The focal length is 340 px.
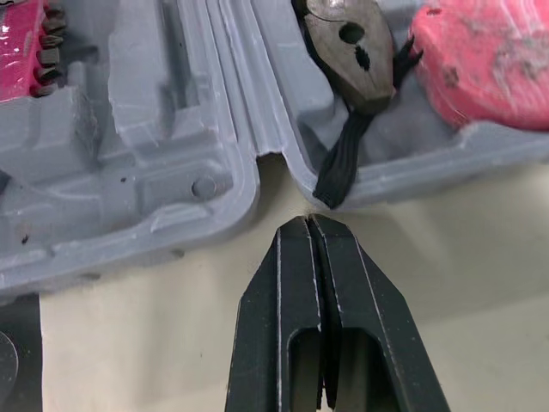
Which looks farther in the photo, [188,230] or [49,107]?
[49,107]

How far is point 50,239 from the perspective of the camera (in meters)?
0.105

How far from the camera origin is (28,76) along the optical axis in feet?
0.355

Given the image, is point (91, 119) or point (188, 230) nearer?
point (188, 230)

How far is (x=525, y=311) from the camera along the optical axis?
4.02 inches

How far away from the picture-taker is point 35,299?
0.112 m

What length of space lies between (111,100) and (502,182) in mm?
132

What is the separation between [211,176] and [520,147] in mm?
89

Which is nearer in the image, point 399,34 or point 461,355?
point 461,355

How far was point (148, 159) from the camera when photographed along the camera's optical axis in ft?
0.355

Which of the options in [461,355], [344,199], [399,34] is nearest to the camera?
[344,199]

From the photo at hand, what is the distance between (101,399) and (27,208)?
0.065 metres

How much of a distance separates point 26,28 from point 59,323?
0.332 feet

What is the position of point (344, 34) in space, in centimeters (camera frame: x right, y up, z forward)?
(2.3, 5.7, 11.1)

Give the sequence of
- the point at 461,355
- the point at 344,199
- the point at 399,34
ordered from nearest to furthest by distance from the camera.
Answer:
the point at 344,199
the point at 461,355
the point at 399,34

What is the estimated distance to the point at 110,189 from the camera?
0.109 m

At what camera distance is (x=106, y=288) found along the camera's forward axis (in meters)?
0.114

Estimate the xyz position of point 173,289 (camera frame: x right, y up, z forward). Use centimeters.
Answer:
(-3.4, -2.8, 11.2)

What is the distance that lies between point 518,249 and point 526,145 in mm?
38

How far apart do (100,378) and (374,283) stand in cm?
9.2

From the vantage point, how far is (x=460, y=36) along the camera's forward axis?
0.100m

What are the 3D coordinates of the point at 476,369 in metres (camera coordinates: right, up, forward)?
(0.059, -0.048, 0.097)

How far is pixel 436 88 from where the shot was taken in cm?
10.4
